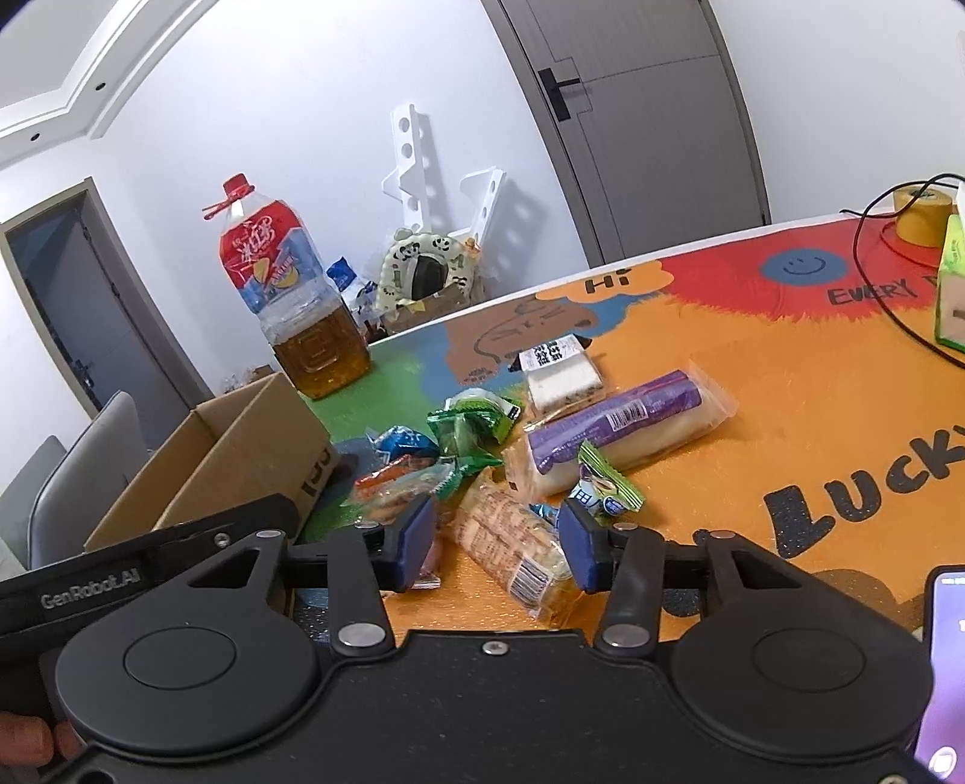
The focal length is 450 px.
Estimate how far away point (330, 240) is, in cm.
195.8
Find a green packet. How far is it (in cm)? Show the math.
Position in the image: (497, 412)
Edge pixels: (459, 393), (512, 427)
Apparent size = √((512 − 459)² + (427 − 393)²) = 63 px
True size ≈ 4.7 cm
Depth = focal length × true size / apparent size = 450 × 4.7 / 63 = 33.6 cm
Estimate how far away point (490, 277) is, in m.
1.90
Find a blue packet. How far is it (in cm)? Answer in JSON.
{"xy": [400, 439], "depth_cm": 31.5}
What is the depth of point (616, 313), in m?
0.41
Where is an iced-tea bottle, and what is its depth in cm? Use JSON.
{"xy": [269, 257], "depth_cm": 44.3}
